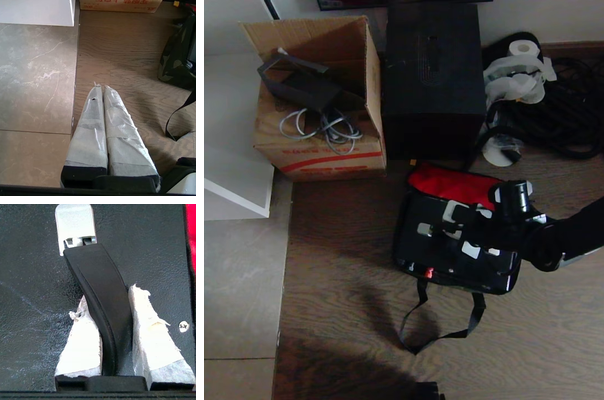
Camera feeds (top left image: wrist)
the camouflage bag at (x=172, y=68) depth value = 58.3 cm.
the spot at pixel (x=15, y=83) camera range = 64.6 cm.
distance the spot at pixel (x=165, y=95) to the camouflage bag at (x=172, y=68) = 13.2 cm.
